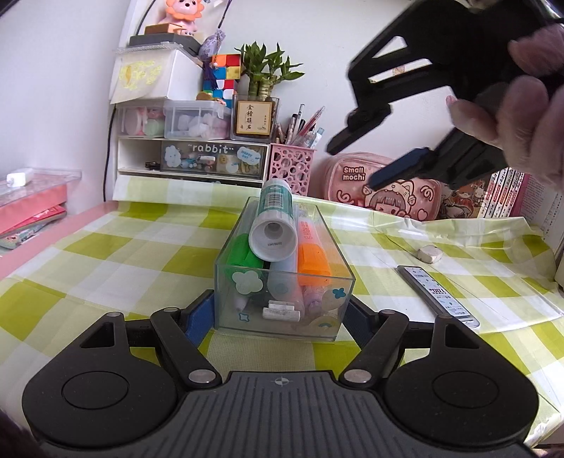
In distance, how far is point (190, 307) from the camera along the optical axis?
110 millimetres

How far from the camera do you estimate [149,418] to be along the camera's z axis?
0.042m

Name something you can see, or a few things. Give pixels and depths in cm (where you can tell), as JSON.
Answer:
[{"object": "clear plastic box", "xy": [282, 310]}, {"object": "white eraser", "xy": [428, 253], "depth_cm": 27.7}, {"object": "pink pen basket", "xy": [291, 169], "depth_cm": 42.9}, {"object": "orange highlighter", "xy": [312, 260]}, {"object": "green highlighter", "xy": [243, 257], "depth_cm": 13.7}, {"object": "flat barcoded slab", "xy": [437, 296], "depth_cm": 19.2}]

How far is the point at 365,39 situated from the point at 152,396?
1.898ft

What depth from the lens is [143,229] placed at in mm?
260

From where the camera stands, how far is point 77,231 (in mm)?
225

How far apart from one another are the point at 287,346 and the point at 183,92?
34.1cm

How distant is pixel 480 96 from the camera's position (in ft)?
0.279

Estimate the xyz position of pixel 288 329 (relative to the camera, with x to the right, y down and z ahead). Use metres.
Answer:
(0.004, 0.050, 0.136)

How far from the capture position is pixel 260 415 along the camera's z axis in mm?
47

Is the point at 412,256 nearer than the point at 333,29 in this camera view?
Yes

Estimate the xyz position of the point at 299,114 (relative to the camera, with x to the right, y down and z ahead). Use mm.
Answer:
(30, -210, 416)

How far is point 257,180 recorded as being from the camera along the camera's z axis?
13.28 inches

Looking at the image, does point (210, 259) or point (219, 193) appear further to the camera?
point (219, 193)

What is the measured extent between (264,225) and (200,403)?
0.103m

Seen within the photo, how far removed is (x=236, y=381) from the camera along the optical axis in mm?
58

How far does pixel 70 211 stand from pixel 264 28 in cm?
56.5

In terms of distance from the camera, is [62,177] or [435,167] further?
[62,177]
